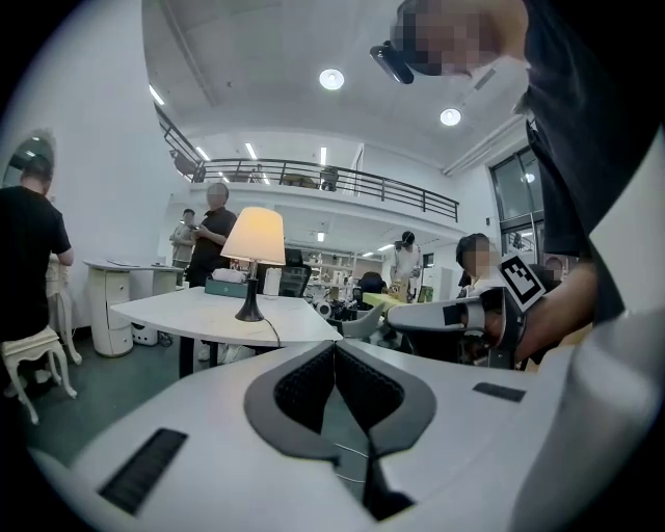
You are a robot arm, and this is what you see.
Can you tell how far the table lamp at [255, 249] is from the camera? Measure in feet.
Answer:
1.4
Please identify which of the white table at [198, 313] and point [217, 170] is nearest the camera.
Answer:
white table at [198, 313]
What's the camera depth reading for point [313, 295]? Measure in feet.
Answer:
10.3
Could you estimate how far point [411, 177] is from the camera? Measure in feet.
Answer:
12.5
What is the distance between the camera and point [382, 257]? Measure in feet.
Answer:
16.1
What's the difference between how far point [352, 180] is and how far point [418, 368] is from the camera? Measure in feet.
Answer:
12.0
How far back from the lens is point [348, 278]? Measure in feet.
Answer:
12.0
